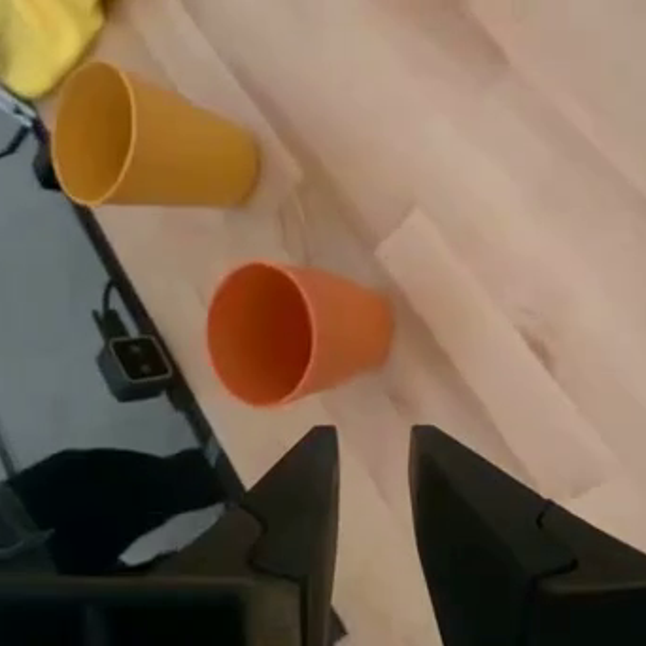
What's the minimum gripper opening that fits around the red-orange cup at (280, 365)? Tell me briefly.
Around 6.6 centimeters, I'd say.

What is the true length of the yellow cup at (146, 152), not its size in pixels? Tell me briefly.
I'd say 13.0 centimeters.

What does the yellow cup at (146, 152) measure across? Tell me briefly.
Looks like 6.8 centimeters.

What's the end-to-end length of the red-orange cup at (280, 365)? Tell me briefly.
Looks like 11.4 centimeters.

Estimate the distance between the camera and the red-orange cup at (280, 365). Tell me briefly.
It's about 37.2 centimeters away.

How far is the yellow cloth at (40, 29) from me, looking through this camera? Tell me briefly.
55.7 centimeters, roughly.

